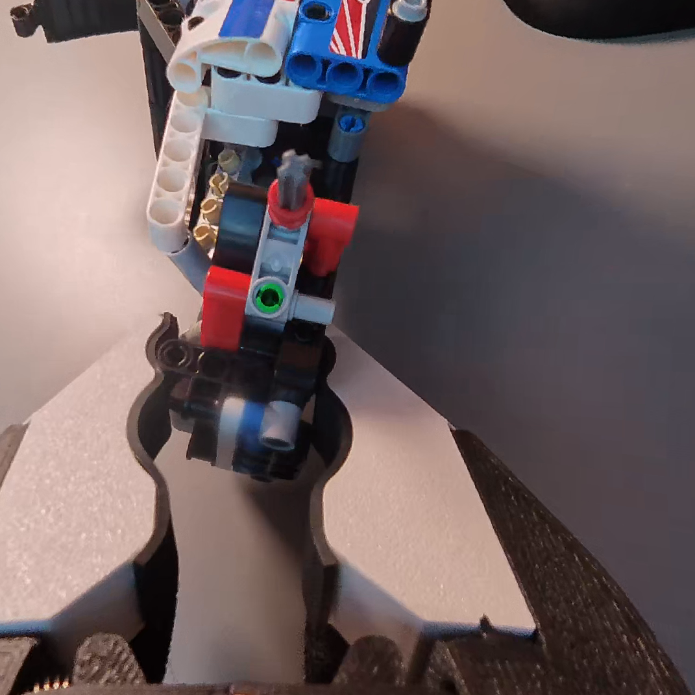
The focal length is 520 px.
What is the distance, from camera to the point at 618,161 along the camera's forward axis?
0.253 m

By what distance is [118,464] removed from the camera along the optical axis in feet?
0.259

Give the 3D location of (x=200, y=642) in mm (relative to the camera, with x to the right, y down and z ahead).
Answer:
(-44, 88, 146)

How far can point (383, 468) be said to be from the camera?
8.7 centimetres

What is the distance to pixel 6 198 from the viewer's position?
0.234 meters

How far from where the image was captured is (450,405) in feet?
0.626

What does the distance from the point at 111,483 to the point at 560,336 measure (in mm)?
173

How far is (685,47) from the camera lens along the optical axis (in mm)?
292

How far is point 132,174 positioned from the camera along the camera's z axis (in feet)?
0.801

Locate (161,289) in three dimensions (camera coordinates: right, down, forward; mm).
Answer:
(-79, -24, 210)

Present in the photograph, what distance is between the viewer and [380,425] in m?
0.097

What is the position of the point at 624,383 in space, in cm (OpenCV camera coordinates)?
(8.9, 1.3, 19.9)

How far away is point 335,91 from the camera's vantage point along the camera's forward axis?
105mm
